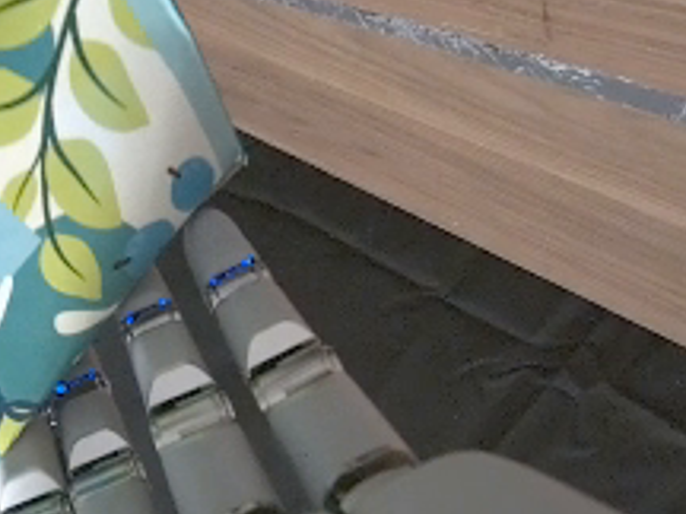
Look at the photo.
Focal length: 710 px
Q: Report the depth value at pixel (335, 103). (in centimetres) Roughly is fine. Answer in JSON.
A: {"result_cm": 61}
Q: Report the depth value at pixel (484, 71). (in centimetres) Roughly is fine. Answer in JSON.
A: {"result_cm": 45}
Q: Report the depth value at pixel (252, 160). (in centimetres) Roughly is fine. Answer in JSON.
A: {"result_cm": 81}
Q: Report the depth value at pixel (541, 33). (in centimetres) Roughly is fine. Answer in JSON.
A: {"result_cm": 40}
Q: Report the depth value at pixel (668, 230). (in centimetres) Roughly is fine. Answer in JSON.
A: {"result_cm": 48}
Q: Report the depth value at pixel (474, 436). (in centimetres) Roughly is fine. Answer in JSON.
A: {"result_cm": 62}
